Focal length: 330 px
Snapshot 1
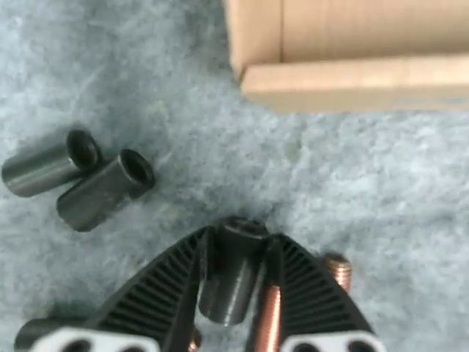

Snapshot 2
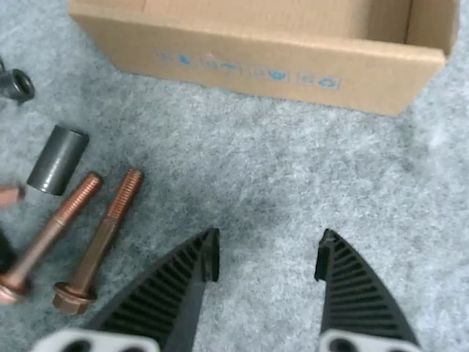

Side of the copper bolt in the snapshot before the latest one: right.
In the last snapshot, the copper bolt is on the left.
